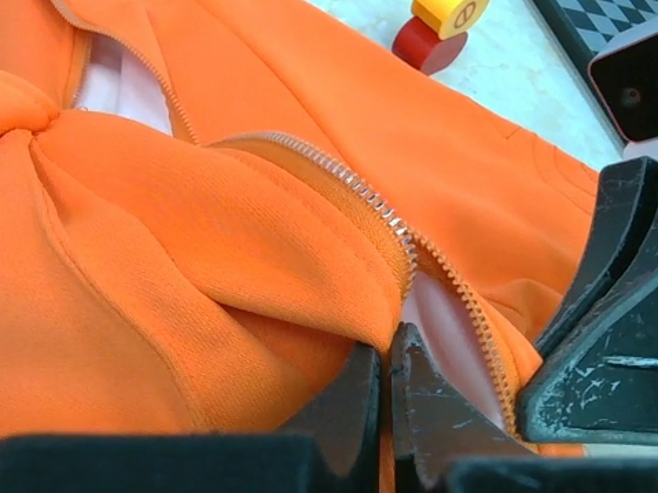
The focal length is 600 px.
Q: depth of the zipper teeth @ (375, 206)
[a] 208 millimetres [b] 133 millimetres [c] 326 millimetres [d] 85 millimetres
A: [b] 133 millimetres
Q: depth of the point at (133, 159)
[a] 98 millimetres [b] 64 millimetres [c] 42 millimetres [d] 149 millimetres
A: [d] 149 millimetres
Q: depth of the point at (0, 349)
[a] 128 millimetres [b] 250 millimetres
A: [a] 128 millimetres
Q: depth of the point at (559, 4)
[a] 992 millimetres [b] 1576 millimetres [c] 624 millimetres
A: [c] 624 millimetres
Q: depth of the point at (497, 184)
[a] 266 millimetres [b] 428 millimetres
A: [b] 428 millimetres
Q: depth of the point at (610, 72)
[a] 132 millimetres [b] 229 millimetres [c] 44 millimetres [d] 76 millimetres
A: [b] 229 millimetres
